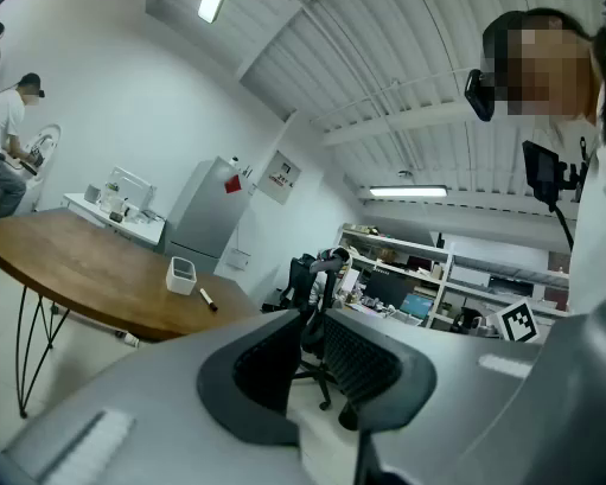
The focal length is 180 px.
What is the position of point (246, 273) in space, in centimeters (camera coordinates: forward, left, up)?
(226.2, 73.5, -40.6)

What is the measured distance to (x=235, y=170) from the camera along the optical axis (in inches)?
60.22

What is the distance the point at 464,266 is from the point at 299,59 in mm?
3588

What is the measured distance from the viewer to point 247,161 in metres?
2.10

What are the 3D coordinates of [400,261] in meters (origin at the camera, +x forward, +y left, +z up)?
(2.977, -1.739, -0.364)

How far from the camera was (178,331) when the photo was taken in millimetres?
389

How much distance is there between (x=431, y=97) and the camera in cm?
120.8

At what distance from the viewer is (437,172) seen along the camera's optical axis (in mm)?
2167

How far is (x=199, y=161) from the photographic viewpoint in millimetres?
1764

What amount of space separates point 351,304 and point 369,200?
2737 mm

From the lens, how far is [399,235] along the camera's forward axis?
13.163 ft

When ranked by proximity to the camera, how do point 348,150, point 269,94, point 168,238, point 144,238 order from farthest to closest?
1. point 348,150
2. point 269,94
3. point 168,238
4. point 144,238

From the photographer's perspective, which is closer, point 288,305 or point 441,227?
point 288,305

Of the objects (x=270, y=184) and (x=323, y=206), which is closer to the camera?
(x=270, y=184)

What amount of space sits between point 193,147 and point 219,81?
973 mm

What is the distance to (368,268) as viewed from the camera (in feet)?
11.26

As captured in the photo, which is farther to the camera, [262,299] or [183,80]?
[262,299]

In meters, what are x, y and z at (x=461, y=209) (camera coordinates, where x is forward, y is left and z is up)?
(2.527, -2.850, 0.539)

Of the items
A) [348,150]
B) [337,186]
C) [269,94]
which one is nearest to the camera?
[269,94]

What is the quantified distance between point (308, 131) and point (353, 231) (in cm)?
191.2

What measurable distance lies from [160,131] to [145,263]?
175.9cm

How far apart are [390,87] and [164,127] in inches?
95.40

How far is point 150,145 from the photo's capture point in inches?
54.58
